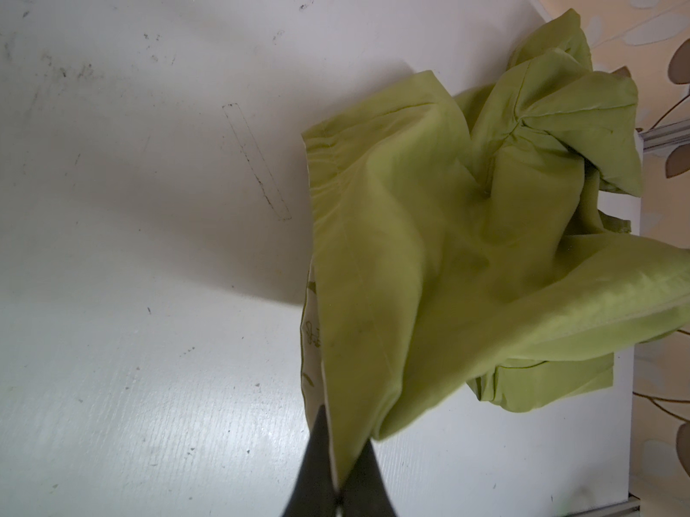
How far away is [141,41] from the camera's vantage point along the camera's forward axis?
0.187 metres

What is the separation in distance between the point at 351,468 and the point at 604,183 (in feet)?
1.392

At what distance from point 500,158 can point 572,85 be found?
97mm

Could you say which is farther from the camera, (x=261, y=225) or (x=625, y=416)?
(x=625, y=416)

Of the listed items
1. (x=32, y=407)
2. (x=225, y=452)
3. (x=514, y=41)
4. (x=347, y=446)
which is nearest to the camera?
(x=347, y=446)

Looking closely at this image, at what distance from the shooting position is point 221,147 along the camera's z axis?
0.209 metres

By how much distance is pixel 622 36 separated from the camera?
507 millimetres

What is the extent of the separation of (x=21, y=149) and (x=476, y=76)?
1.428 ft

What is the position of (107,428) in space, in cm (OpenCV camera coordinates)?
(-14.3, 9.5, 17.0)

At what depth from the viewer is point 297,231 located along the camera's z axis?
23.5cm

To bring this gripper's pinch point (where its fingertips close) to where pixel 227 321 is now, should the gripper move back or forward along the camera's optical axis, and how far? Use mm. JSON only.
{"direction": "forward", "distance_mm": 112}

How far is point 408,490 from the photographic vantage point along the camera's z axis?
285 millimetres

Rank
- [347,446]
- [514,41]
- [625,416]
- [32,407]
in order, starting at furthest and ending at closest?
1. [625,416]
2. [514,41]
3. [32,407]
4. [347,446]

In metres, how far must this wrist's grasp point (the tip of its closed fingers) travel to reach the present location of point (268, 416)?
0.150

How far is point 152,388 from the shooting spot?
18.2 centimetres

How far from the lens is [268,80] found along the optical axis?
22.9 cm

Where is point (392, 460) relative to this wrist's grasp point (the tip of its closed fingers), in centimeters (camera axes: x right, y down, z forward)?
(4.7, 13.0, 18.3)

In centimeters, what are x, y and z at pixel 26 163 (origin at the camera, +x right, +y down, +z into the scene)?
(-17.7, -5.0, 15.7)

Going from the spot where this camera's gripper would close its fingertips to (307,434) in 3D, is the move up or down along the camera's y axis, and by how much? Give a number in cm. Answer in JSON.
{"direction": "down", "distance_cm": 8.3}

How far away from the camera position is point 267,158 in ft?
0.739

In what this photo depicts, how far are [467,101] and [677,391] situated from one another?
2.337ft

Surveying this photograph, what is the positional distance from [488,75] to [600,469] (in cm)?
62.8

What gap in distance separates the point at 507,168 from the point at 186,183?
0.306 metres

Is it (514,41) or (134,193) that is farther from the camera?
(514,41)

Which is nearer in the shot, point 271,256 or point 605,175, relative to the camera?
point 271,256

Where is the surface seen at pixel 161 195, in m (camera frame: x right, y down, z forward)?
(-0.122, -0.039, 0.188)

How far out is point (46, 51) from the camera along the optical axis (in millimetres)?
164
